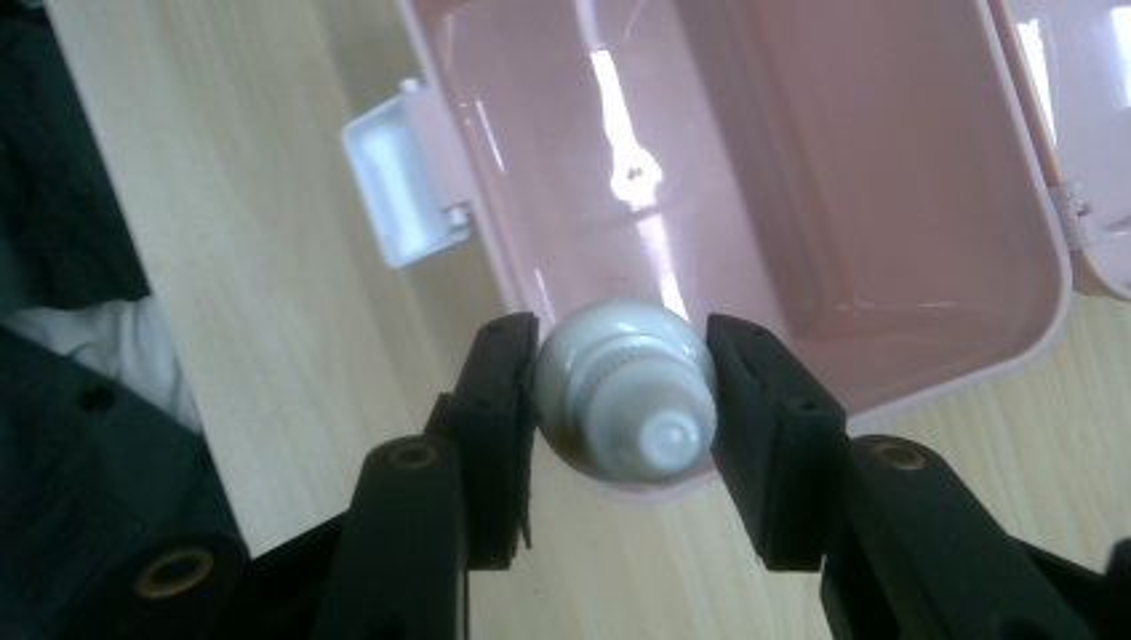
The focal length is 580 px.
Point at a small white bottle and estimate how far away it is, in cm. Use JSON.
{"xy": [625, 366], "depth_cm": 8.1}
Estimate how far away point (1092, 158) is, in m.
0.302
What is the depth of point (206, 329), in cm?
27.1
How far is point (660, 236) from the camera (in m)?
0.286
